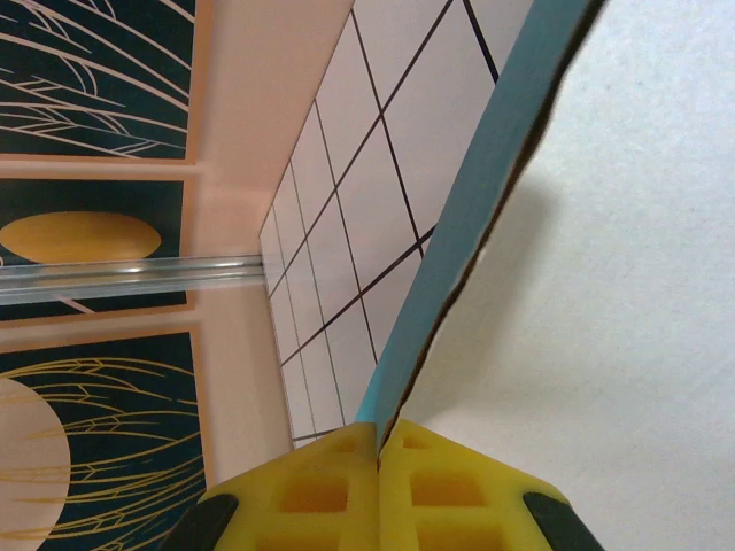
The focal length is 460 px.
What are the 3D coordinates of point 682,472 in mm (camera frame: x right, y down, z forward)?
(100, 61, 143)

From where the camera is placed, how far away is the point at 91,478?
0.592m

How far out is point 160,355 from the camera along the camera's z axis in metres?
0.675

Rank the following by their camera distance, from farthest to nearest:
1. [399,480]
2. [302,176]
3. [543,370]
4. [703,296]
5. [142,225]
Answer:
1. [142,225]
2. [302,176]
3. [543,370]
4. [703,296]
5. [399,480]

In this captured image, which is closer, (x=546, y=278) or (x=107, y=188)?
(x=546, y=278)

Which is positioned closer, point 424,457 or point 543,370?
point 424,457

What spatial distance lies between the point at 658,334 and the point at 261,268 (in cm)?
67.9

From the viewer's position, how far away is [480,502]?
6.5cm

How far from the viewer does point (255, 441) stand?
679 millimetres

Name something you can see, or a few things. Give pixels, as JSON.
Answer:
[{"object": "paper box", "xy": [469, 209]}]

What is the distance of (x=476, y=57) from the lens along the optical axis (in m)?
0.226

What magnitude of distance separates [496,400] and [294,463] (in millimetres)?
101

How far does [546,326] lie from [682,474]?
0.209 ft

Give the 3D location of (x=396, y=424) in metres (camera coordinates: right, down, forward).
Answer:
(0.006, 0.027, 0.085)

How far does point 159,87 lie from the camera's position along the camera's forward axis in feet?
1.245

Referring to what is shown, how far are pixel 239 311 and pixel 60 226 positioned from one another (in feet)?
0.921

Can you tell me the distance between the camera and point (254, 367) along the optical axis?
716 millimetres

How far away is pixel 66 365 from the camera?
2.047ft
